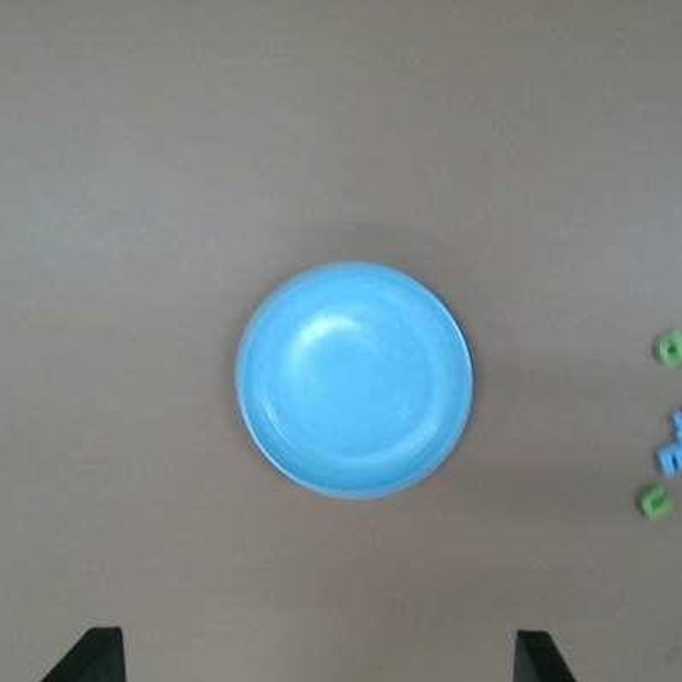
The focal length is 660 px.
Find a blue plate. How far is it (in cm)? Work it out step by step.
Pixel: (352, 358)
Endpoints: (302, 276), (407, 485)
Span in the image = √((407 − 302)² + (485 − 276)²) = 234 px
Actual span ≈ 20.1 cm
Depth = focal length × actual span / span in the image = 660 × 20.1 / 234 = 56.7 cm
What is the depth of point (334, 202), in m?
0.567
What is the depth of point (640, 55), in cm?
54.7
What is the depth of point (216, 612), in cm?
63.5
